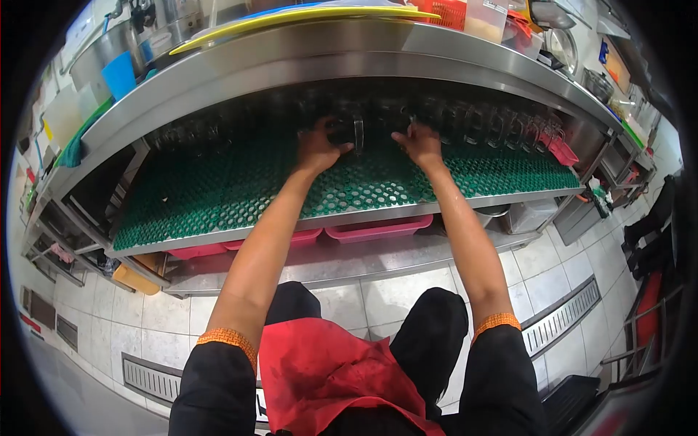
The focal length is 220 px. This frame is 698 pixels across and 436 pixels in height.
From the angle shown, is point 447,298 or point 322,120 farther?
point 447,298

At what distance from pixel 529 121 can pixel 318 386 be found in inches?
36.83

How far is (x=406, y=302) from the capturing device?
82.6cm

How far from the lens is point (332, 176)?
18.89 inches

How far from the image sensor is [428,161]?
0.384m

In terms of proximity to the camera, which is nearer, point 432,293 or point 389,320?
point 432,293

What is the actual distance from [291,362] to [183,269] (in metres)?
0.664

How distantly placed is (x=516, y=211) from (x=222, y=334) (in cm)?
100.7

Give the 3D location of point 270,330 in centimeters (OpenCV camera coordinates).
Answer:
(-18.8, 24.4, 46.4)

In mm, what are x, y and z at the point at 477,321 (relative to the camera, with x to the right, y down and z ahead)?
(203, 150, 289)

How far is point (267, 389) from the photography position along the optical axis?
1.392 feet

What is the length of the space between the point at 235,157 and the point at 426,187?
19.46 inches

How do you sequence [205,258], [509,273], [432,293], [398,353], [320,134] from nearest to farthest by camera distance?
[320,134]
[398,353]
[432,293]
[205,258]
[509,273]

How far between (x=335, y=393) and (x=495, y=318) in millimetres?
376

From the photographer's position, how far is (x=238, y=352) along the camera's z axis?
0.190 metres

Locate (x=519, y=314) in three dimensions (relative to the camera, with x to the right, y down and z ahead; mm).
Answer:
(793, 411, 757)

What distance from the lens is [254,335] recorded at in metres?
0.237

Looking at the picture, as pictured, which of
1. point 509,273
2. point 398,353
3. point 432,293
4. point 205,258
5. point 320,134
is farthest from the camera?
point 509,273

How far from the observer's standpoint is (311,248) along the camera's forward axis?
795 mm

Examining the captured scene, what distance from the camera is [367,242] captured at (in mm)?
788

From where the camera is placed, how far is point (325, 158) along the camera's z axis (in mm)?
407

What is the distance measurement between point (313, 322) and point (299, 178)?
0.355m

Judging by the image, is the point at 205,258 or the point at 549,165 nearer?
the point at 549,165
